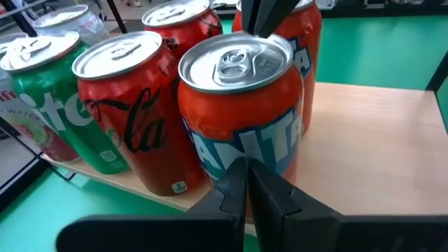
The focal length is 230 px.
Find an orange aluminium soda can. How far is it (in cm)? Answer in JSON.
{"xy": [241, 105], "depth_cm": 9.3}
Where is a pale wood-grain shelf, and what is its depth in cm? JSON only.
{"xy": [370, 146], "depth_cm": 20.1}
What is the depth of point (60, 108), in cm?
16.1
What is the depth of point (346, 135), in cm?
21.3
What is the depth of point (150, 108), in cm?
13.0
